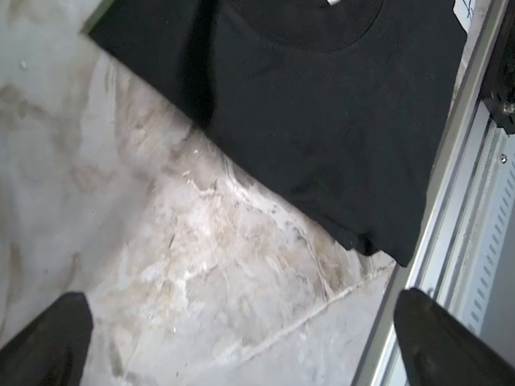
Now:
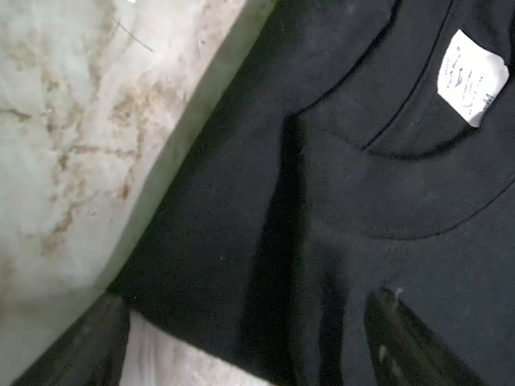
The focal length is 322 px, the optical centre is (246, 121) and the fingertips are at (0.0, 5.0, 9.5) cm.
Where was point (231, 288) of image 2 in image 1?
[172, 40]
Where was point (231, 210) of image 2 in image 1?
out of view
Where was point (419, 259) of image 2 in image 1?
[292, 61]
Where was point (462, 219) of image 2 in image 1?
[320, 51]
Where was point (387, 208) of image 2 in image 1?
[272, 21]
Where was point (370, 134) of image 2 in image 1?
out of view
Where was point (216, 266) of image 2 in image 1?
[163, 26]
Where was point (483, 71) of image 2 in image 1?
out of view
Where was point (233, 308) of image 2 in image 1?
[171, 52]
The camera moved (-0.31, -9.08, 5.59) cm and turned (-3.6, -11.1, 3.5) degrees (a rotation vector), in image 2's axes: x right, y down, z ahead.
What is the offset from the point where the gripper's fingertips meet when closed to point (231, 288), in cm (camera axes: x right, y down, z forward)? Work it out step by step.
Match in image 1: (172, 40)
Lens distortion: small
Corrected for the turn = (172, 40) rotated by (3.6, 11.1, -3.5) degrees = (230, 23)
Shift in y = 23 - 288 = -265 px
Pixels from centre = 23 - 121 = -98 px
Depth = (focal length * move down - pixels from centre * move ahead) / shift = (322 * (-9.08) - (-98) * 5.59) / (-265) = (-2923.76 - (-547.82)) / (-265) = -2375.94 / (-265) = 9.0 cm
Right of the camera: about -0.4 cm
Down from the camera: about 4.3 cm
Offset = (right, down, depth) - fingertips = (-0.4, 4.3, 9.0) - (0.0, 5.0, 9.5) = (-0.4, -0.7, -0.5) cm
Between the fingers? yes
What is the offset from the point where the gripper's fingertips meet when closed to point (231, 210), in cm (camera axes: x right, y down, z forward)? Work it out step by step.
Match in image 1: out of view, so can't triangulate
Depth: about 9.6 cm
Right of the camera: about -0.5 cm
Down from the camera: about 2.5 cm
Offset = (right, down, depth) - fingertips = (-0.5, 2.5, 9.6) - (0.0, 5.0, 9.5) = (-0.5, -2.5, 0.1) cm
Between the fingers? no
